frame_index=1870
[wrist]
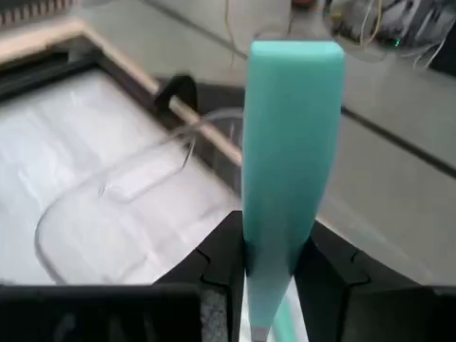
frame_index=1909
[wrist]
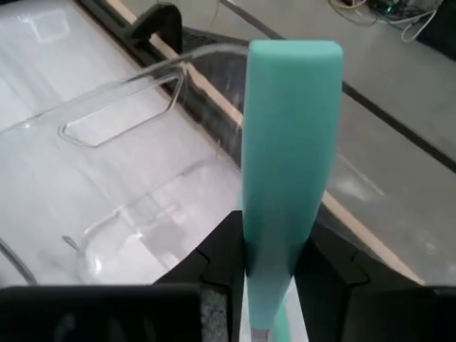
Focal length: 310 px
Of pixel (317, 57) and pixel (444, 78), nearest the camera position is pixel (317, 57).
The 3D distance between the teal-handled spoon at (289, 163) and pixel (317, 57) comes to 2 centimetres.
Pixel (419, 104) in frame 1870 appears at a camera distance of 187 centimetres.
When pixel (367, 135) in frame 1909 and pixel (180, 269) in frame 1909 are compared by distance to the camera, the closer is pixel (180, 269) in frame 1909.
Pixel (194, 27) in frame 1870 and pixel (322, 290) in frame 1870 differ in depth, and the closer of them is pixel (322, 290) in frame 1870.
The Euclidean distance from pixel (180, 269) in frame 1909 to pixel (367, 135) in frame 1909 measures 165 centimetres.
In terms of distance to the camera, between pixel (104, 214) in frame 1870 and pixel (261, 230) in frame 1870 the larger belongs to pixel (104, 214) in frame 1870.
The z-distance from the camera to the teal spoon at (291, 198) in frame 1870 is 7 centimetres.
